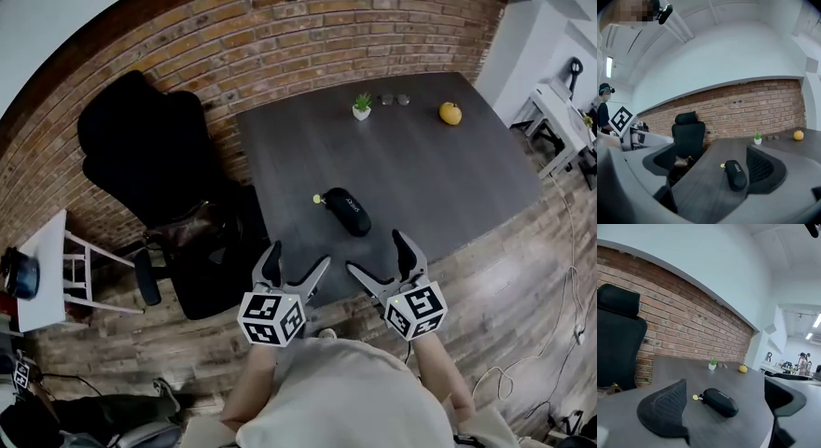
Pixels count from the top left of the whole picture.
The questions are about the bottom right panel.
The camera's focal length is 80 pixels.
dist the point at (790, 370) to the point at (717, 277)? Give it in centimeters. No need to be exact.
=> Around 395 cm
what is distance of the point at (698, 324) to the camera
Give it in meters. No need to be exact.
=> Around 0.80 m
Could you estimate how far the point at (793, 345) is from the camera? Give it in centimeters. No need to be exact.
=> Around 334 cm
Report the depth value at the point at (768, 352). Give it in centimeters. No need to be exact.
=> Around 222 cm
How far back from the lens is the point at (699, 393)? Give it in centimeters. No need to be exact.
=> Around 34 cm
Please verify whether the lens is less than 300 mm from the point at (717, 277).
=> No
